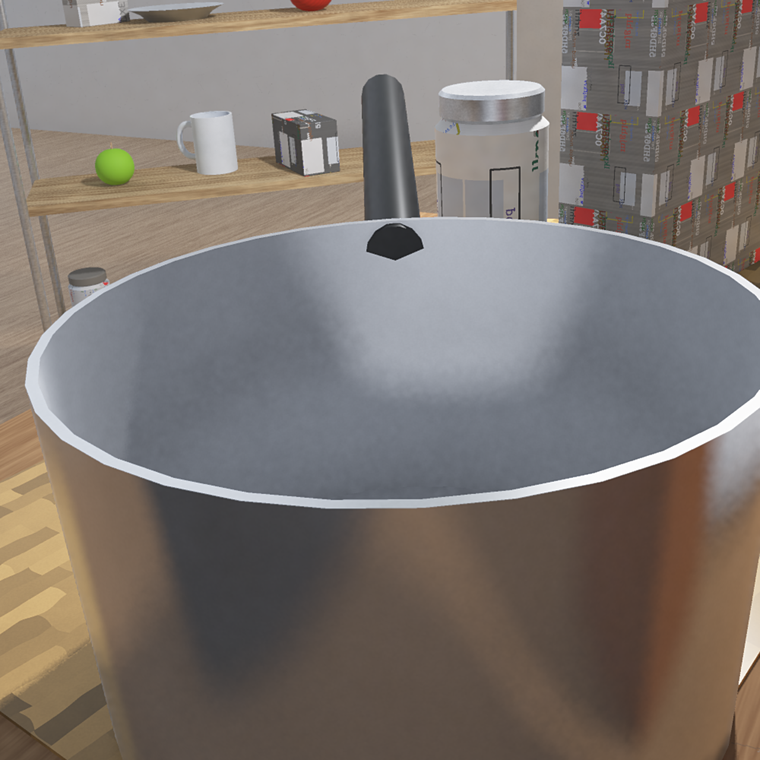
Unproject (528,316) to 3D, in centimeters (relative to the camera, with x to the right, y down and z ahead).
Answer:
(5.5, -2.3, 36.1)

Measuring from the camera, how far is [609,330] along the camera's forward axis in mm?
342

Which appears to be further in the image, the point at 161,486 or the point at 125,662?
the point at 125,662

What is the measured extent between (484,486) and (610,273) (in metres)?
0.108

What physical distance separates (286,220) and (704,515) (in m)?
3.049

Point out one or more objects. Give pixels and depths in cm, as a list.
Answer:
- pot [412, 411]: 38.9 cm

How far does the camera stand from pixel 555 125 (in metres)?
0.983

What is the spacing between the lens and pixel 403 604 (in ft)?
0.624

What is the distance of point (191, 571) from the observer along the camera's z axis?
20.0 cm

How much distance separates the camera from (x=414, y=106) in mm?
3846

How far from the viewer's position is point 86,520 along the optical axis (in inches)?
8.66

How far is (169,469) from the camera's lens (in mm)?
343

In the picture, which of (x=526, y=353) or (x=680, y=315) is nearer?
(x=680, y=315)

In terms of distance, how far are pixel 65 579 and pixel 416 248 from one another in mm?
178

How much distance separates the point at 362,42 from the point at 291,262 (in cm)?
373.5

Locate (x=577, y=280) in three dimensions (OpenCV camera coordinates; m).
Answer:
(0.069, -0.035, 0.344)

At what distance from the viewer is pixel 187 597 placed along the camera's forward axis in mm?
204

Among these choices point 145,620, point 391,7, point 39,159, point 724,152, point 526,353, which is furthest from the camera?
point 39,159
